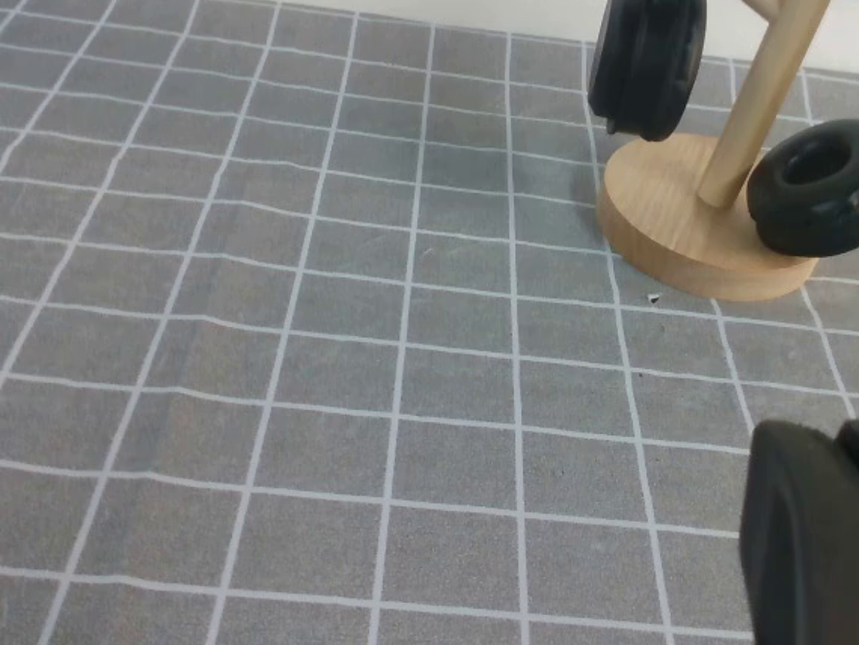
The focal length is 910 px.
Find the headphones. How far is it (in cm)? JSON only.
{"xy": [654, 18], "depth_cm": 41.7}
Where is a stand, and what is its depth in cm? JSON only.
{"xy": [671, 207], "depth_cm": 47.4}
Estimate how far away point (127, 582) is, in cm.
30.9
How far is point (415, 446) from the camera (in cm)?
36.3
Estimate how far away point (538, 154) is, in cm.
53.5
